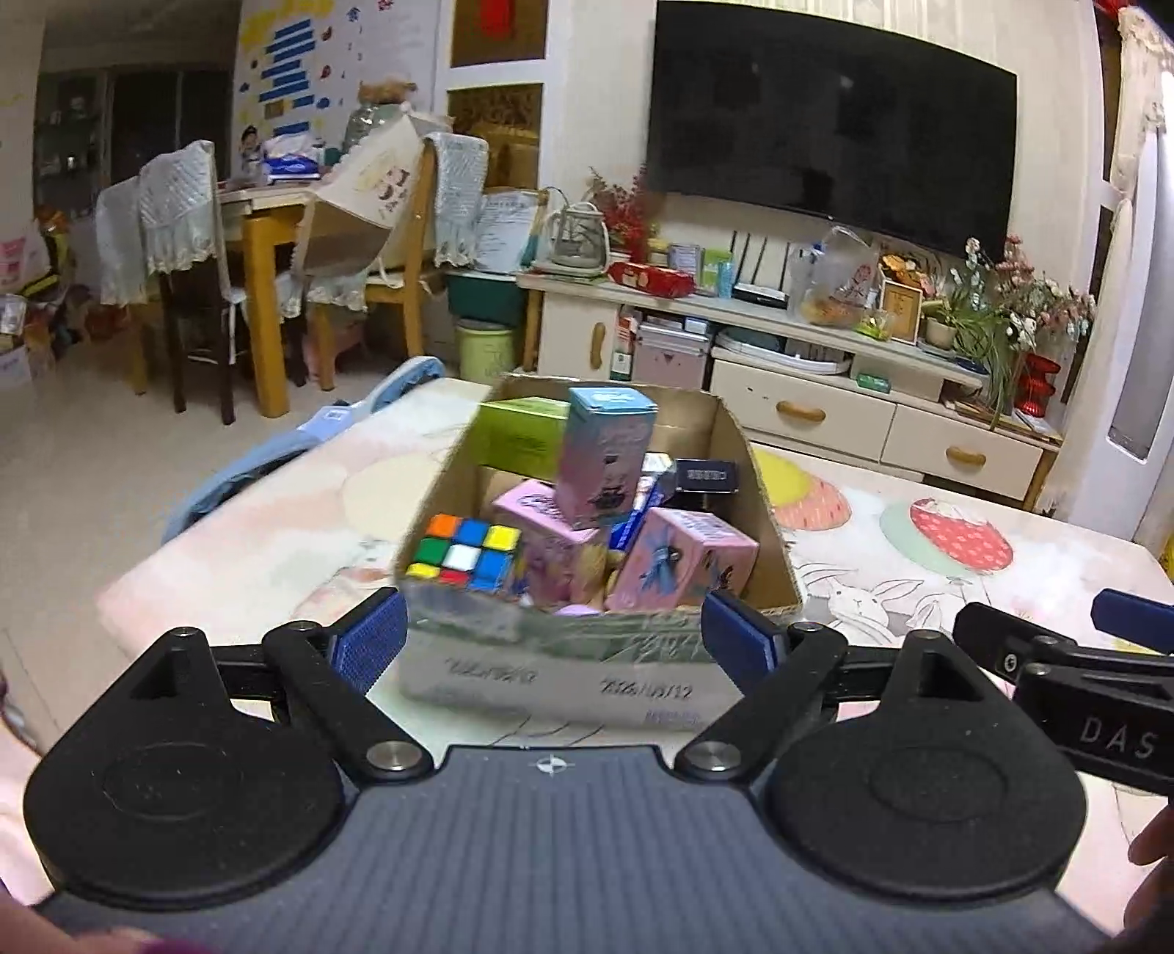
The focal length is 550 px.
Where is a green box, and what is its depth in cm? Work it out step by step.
Pixel: (522, 431)
Endpoints: (508, 472), (523, 398)
Span in the image = √((523 - 508)² + (472 - 398)²) = 76 px
Real span ≈ 5.9 cm
Depth = focal length × real span / span in the image = 550 × 5.9 / 76 = 42.7 cm
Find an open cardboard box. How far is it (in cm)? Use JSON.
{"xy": [558, 676], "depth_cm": 26.6}
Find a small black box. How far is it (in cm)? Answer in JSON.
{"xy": [705, 477], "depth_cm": 37.1}
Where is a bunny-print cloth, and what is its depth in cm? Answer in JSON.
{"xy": [916, 581], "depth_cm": 40.4}
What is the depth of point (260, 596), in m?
0.352
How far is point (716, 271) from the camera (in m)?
1.449
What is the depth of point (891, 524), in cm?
48.6
